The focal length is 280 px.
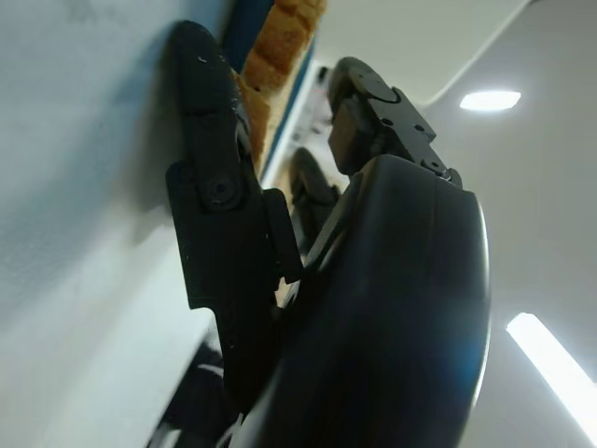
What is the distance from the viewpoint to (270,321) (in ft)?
0.24

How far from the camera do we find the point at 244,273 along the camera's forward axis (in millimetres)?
74

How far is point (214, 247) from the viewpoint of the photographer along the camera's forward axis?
75mm

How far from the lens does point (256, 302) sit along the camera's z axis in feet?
0.24
